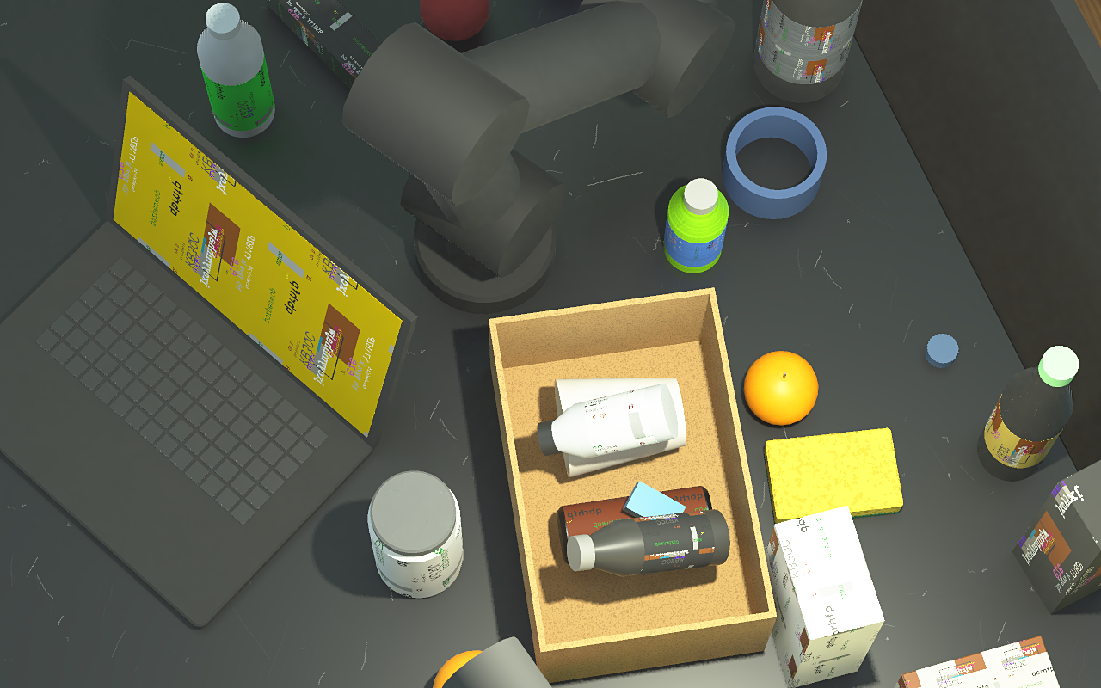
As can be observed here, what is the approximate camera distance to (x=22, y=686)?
7.267 feet

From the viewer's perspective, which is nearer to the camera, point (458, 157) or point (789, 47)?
point (458, 157)

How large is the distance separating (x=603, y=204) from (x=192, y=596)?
0.530 meters

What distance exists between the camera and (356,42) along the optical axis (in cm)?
239.4

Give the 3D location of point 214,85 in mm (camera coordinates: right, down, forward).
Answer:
(-306, -235, 2306)

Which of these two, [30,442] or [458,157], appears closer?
[458,157]

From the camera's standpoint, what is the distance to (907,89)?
275.4cm

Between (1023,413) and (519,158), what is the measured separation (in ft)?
1.602

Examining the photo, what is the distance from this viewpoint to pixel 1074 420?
2637 millimetres

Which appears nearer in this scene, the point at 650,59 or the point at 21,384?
the point at 650,59

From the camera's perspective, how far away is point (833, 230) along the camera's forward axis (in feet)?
7.789

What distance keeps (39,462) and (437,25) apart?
551 millimetres

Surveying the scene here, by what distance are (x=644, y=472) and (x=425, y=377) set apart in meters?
0.220

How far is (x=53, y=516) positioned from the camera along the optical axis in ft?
7.445

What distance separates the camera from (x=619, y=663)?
2.192 meters

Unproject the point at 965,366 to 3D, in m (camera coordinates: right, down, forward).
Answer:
(0.381, 0.021, 2.328)

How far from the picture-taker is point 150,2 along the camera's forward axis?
245.0cm

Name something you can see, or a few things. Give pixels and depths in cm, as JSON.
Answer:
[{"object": "block", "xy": [650, 502], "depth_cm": 219.9}]
